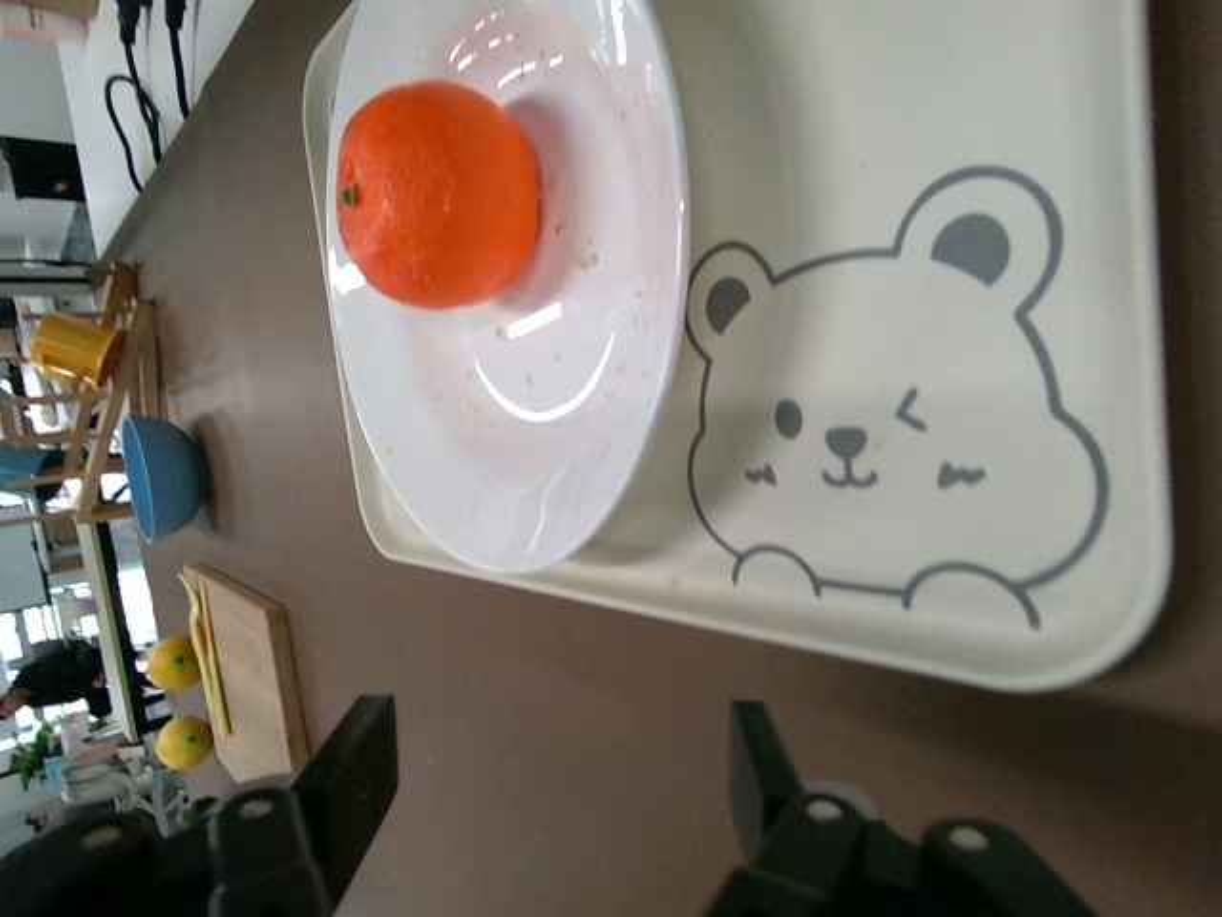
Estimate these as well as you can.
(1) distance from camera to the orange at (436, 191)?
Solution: Approx. 20.9 cm
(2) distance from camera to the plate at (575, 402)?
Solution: Approx. 26.2 cm
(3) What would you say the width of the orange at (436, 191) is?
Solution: Approx. 6.1 cm
